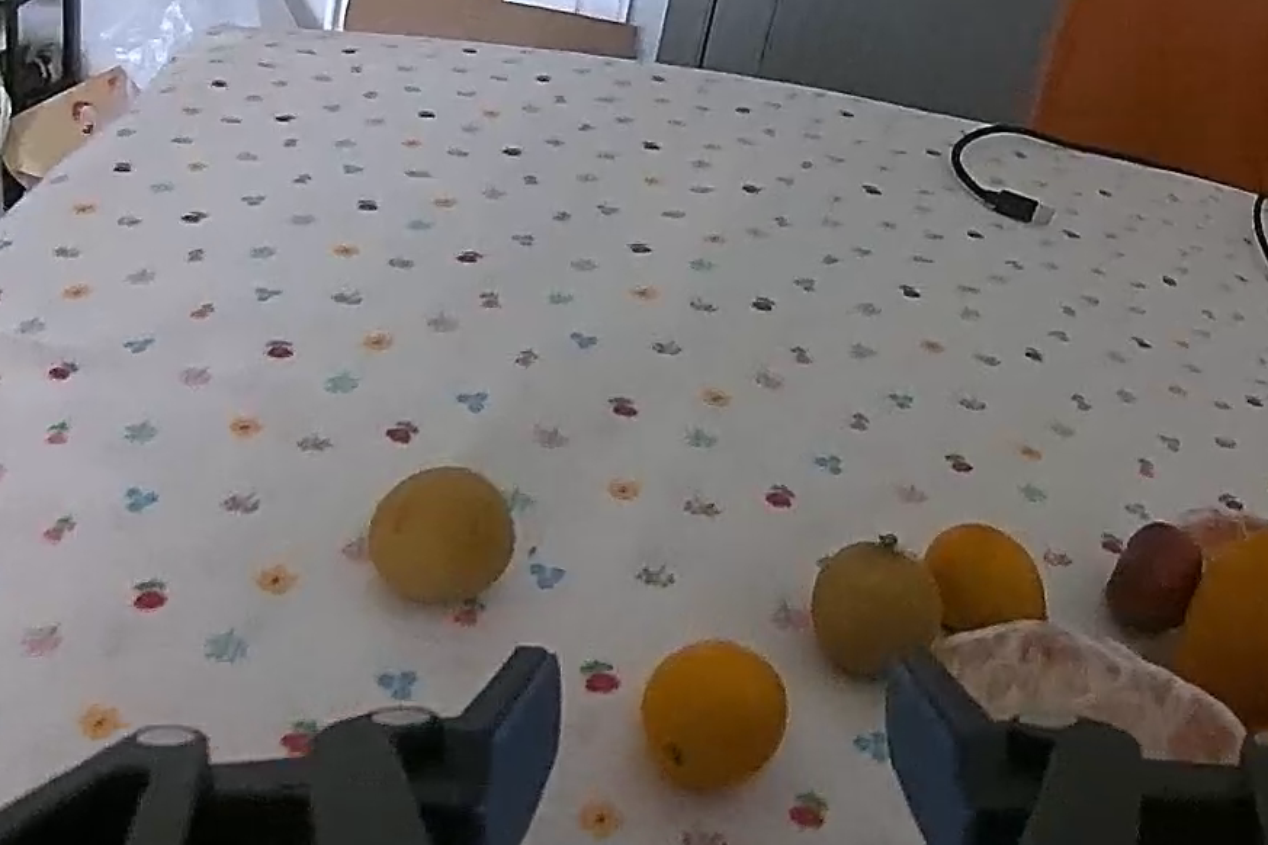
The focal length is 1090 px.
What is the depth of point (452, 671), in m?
0.196
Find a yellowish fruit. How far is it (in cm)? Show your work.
Position in the image: (437, 530)
Edge pixels: (368, 535), (513, 535)
Apparent span = 513 − 368 = 145 px
Physical span ≈ 2.9 cm
Distance = focal length × physical span ÷ apparent span = 1090 × 2.9 ÷ 145 = 21.8 cm
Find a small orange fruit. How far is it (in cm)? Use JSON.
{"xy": [986, 575], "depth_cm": 22.6}
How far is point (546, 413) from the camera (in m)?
0.267
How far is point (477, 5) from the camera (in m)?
1.560
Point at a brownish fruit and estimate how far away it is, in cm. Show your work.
Position in the image: (873, 596)
Edge pixels: (816, 638), (927, 571)
Apparent span = √((927 − 816)² + (638 − 571)²) = 130 px
Physical span ≈ 2.6 cm
Distance = focal length × physical span ÷ apparent span = 1090 × 2.6 ÷ 130 = 21.8 cm
